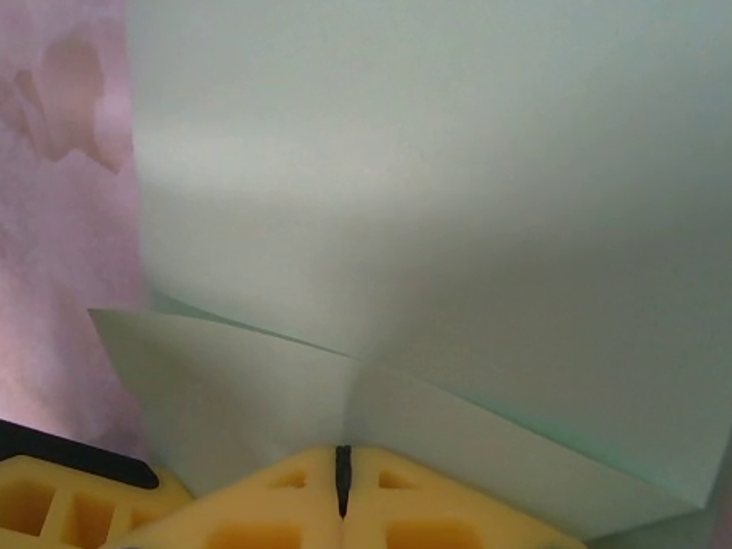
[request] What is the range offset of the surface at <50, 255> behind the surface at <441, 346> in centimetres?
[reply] The surface at <50, 255> is farther from the camera than the surface at <441, 346> by 7 centimetres.
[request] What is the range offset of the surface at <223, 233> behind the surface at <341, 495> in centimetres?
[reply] The surface at <223, 233> is farther from the camera than the surface at <341, 495> by 3 centimetres.
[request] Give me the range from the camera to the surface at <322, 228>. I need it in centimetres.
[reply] The distance from the camera to the surface at <322, 228> is 9 centimetres.
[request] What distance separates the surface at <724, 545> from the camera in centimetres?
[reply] The camera sees the surface at <724, 545> at a depth of 6 centimetres.
